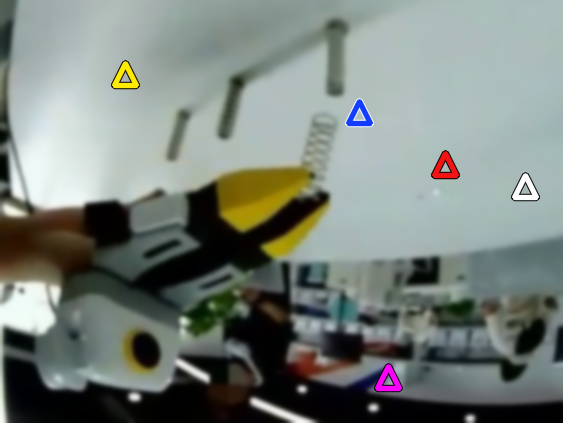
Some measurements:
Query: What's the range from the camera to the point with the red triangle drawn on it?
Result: about 40.6 centimeters
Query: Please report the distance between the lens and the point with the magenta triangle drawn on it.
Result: about 469.9 centimeters
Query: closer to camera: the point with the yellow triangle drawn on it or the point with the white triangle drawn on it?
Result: the point with the yellow triangle drawn on it
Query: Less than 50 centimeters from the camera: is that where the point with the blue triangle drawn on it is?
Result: yes
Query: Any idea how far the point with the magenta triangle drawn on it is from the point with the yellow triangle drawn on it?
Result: about 553.6 centimeters
